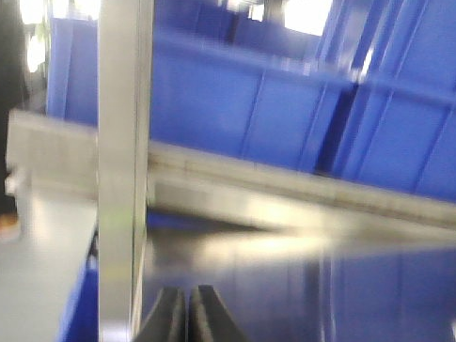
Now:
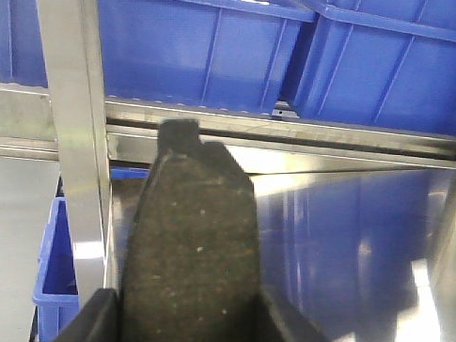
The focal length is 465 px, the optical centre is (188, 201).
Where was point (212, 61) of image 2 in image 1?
[252, 122]
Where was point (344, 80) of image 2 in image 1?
[383, 146]
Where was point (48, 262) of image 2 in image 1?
[69, 323]
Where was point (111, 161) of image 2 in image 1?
[148, 208]
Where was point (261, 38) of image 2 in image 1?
[301, 104]
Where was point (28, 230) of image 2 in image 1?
[49, 308]
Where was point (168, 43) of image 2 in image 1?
[212, 103]
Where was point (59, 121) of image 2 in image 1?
[104, 158]
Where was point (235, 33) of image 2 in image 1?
[276, 97]
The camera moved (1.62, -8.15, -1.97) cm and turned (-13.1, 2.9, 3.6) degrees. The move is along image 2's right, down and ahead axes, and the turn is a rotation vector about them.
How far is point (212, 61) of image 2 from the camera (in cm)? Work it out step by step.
Match in image 1: (252, 122)
Lens distortion: small
Without the rotation = (252, 122) rotated by (13.1, -2.9, -3.6) degrees = (223, 3)
Disparity in y = 3 - 61 = -58 px
Pixels from centre = 3 - 201 = -198 px
Depth = (focal length · move down - pixels from centre · move ahead) / disparity = (465 · (-8.15) - (-198) · (-1.97)) / (-58) = (-3789.75 - 390.06) / (-58) = -4179.81 / (-58) = 72.1 cm
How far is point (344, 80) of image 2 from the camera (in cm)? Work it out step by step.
Match in image 1: (383, 146)
Lens distortion: small
Without the rotation = (383, 146) rotated by (13.1, -2.9, -3.6) degrees = (359, 23)
Disparity in y = 23 - 80 = -57 px
Pixels from centre = 23 - 201 = -178 px
Depth = (focal length · move down - pixels from centre · move ahead) / disparity = (465 · (-8.15) - (-178) · (-1.97)) / (-57) = (-3789.75 - 350.66) / (-57) = -4140.41 / (-57) = 72.6 cm
